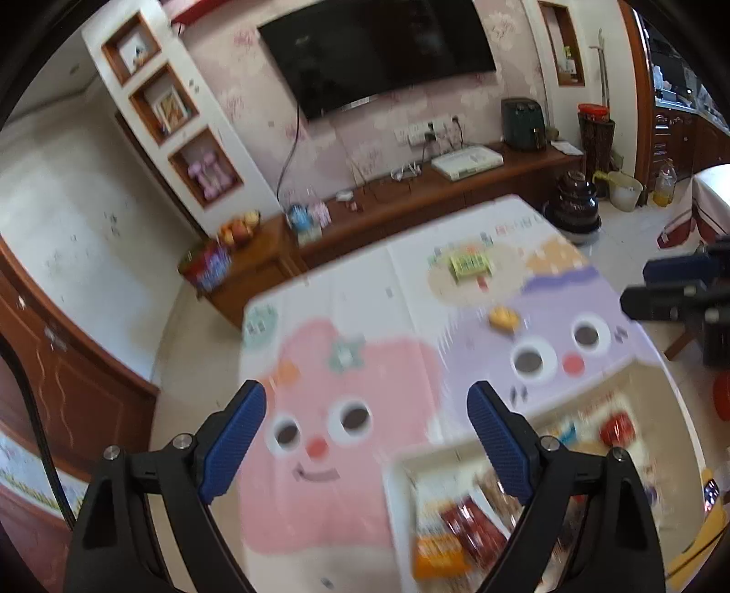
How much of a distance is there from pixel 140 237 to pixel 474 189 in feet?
8.716

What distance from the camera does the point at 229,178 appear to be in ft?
4.118

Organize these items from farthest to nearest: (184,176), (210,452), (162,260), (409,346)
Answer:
(162,260) > (184,176) > (409,346) > (210,452)

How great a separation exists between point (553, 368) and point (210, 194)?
1.618 metres

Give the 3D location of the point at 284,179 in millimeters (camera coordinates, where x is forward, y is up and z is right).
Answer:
(1397, 717, -436)

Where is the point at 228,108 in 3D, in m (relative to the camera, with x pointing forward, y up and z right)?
(1.027, 1.013, -0.678)

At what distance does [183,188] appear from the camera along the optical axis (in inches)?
46.08

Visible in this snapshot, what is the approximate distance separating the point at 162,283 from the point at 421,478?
2682 mm

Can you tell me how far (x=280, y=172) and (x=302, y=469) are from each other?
145.5cm

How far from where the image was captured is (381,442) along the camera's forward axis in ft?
1.087

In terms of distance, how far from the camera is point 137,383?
1495mm

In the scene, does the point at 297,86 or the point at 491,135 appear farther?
the point at 491,135

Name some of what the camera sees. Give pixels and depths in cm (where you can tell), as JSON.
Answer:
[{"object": "green packet", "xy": [470, 264], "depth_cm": 43.4}, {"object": "television", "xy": [374, 49]}, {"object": "orange packet", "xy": [434, 554]}, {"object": "dark red packet", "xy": [470, 524], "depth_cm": 18.8}, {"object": "small yellow packet", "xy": [502, 316], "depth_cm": 35.4}, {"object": "white tray", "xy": [401, 463], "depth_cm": 23.6}]

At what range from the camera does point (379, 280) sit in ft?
1.685

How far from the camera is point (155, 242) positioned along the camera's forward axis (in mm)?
2088

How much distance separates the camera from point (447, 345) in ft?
1.255

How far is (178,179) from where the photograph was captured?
112.7 centimetres

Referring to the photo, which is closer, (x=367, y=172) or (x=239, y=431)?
(x=239, y=431)
